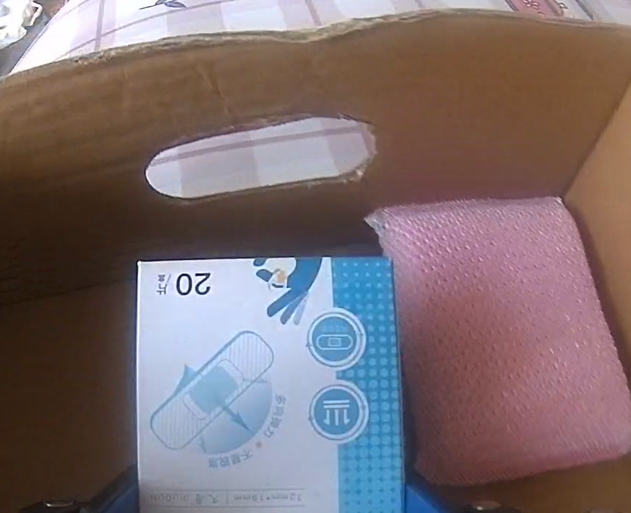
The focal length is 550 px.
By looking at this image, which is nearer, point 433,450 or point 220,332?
point 220,332

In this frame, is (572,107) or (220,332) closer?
(220,332)

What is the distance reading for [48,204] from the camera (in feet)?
0.58

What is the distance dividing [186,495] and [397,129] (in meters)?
0.14

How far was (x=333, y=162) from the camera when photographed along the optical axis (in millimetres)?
258

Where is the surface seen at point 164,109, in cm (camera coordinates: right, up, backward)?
(-4.6, 4.7, -16.3)

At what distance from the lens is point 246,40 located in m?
0.15

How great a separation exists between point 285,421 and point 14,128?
121mm

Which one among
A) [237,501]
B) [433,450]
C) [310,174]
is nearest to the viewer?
[237,501]

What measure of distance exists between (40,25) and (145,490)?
139.8 centimetres

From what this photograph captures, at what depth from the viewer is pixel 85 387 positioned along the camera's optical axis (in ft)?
0.66

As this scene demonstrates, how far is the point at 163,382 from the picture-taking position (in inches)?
4.82

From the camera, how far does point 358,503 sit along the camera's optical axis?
0.12 meters

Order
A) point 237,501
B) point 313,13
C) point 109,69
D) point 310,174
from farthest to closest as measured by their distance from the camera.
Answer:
point 313,13
point 310,174
point 109,69
point 237,501

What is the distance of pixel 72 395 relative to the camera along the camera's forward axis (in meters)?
0.20

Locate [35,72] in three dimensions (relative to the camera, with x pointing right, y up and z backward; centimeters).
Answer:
(-8.0, 5.7, -13.9)

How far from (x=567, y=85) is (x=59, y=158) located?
0.579ft

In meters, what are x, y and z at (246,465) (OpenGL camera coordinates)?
(-0.016, -0.048, -0.119)

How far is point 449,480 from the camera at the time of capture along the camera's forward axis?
0.562 feet

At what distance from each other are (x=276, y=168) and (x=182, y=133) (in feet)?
0.29

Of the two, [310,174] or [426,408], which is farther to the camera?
[310,174]

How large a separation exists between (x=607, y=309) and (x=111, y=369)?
8.04 inches

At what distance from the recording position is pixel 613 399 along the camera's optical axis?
0.18 m
